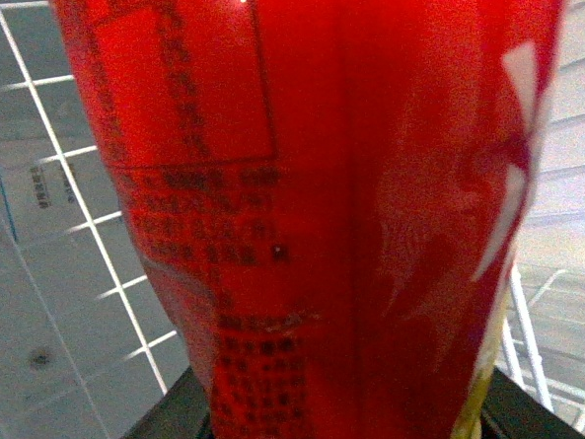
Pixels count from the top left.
By my estimate, the spot at pixel [483, 428] is 6.9 centimeters from the camera.
Seen from the camera, the spot at pixel [170, 393] lies at a depth of 7.5 centimeters.
The spot at pixel [510, 386] appears at a camera distance of 7.5 centimeters.
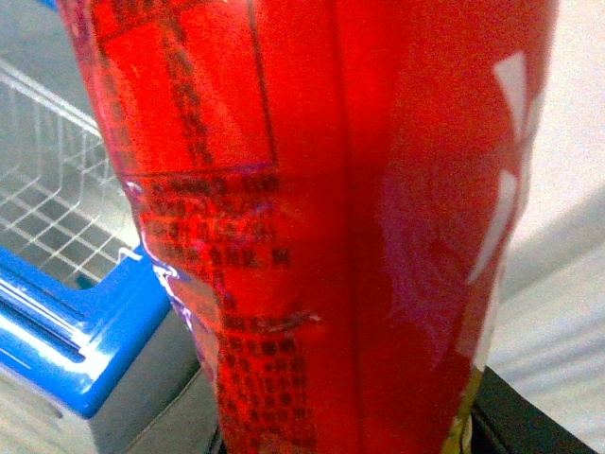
By my estimate, the spot at pixel [202, 425] is 6.5 centimeters from the camera.
Seen from the camera, the spot at pixel [96, 323] lies at a depth of 27.5 centimeters.
The spot at pixel [97, 343] appears at a camera distance of 26.6 centimeters.
